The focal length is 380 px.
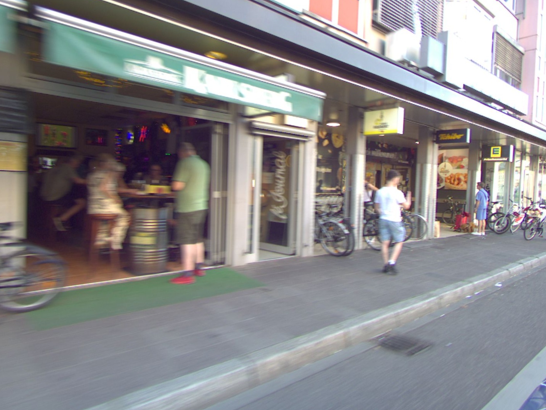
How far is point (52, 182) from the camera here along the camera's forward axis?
6.78m

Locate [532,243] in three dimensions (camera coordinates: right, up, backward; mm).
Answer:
(7242, -1036, -11325)

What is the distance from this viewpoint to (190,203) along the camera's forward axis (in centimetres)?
505

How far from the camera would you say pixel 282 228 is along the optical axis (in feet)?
24.8

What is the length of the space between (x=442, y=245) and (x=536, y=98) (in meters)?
8.95

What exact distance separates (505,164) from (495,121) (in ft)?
17.2

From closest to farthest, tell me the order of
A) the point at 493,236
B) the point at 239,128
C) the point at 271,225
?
the point at 239,128, the point at 271,225, the point at 493,236

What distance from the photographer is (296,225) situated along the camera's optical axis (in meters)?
7.38

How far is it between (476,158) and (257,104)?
11.6m

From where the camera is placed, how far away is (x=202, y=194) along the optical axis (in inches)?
205

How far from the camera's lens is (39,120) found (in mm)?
10881

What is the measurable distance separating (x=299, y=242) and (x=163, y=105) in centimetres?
354

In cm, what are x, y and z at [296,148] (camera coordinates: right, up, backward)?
(42, 102, -722)

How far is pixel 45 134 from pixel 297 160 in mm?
8246

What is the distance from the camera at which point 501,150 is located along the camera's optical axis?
41.8 ft

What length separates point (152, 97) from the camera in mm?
5024

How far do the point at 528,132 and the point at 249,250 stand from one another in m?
11.4

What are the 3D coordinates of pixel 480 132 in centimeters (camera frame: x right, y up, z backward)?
(681, 231, -1308)

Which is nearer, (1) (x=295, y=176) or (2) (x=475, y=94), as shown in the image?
(1) (x=295, y=176)

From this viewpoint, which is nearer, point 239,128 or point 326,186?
point 239,128

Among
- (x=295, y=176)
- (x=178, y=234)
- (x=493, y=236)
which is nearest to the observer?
(x=178, y=234)

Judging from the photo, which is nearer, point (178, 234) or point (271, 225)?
point (178, 234)

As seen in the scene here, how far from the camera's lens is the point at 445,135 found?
1054 centimetres
